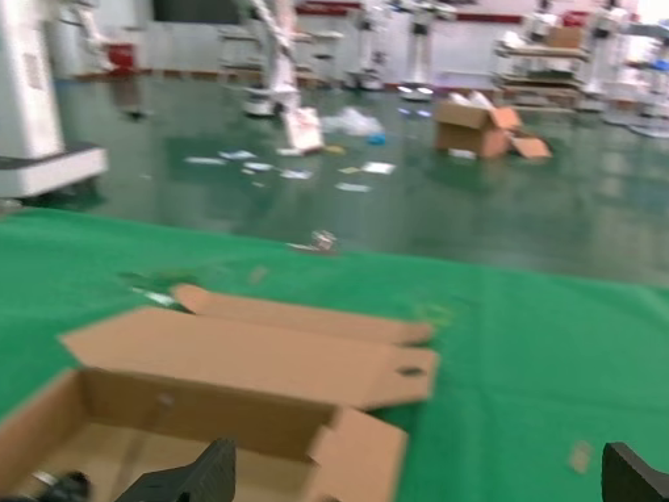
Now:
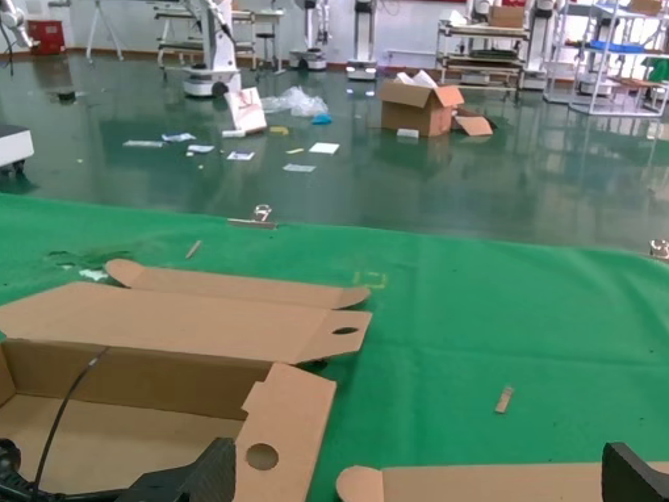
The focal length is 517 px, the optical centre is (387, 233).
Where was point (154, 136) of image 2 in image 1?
[215, 153]
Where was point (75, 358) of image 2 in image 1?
[147, 389]
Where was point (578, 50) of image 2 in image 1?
[640, 71]
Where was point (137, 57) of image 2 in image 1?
[202, 77]
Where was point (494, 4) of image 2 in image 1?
[552, 25]
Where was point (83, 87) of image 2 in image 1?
[152, 106]
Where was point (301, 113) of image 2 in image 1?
[356, 133]
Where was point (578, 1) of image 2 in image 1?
[640, 21]
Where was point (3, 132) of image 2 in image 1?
[78, 148]
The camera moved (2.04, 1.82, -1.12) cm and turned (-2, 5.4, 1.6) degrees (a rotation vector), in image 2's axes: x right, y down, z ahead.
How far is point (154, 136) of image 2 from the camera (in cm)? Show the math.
Match in image 1: (215, 153)
Lens distortion: small
With the camera's turn undone = (215, 153) rotated by (2, -5.4, -1.6) degrees = (155, 137)
Shift in x = 155 - 154 = 1 px, too small to triangulate
Estimated depth ~ 373.2 cm
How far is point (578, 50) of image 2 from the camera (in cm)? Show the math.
Match in image 1: (640, 71)
Lens distortion: small
With the camera's turn undone = (640, 71) rotated by (2, -5.4, -1.6) degrees = (580, 52)
Shift in x = 580 - 578 = 2 px, too small to triangulate
Estimated depth ~ 528.6 cm
